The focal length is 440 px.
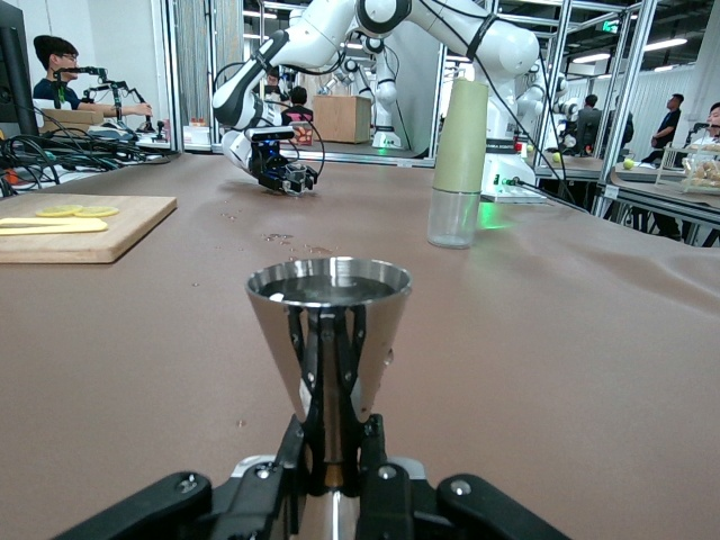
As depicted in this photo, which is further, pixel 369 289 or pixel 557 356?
pixel 557 356

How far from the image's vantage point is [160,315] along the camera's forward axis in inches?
14.73

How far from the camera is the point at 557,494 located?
0.707ft

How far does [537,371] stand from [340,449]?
246 millimetres

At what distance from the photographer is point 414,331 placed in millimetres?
378

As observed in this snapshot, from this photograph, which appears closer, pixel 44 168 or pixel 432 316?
pixel 432 316

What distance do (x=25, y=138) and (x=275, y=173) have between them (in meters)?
0.57

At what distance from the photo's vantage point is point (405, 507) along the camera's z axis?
10.0 cm

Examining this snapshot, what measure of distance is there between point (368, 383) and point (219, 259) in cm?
44.9

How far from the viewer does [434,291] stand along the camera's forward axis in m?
0.47

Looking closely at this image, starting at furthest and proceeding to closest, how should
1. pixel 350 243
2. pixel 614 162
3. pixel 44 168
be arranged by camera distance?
pixel 614 162 → pixel 44 168 → pixel 350 243

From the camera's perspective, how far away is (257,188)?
1046mm

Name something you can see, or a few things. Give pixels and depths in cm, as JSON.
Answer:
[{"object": "steel cone-shaped jigger", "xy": [327, 321], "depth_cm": 10.2}]

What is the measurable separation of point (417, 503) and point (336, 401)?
3.3cm

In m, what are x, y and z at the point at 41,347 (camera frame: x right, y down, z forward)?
(-0.234, 0.053, 0.312)

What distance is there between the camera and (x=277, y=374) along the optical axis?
0.30 m

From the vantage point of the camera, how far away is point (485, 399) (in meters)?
0.29

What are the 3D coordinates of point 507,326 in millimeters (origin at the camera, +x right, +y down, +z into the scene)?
(132, 48, 398)
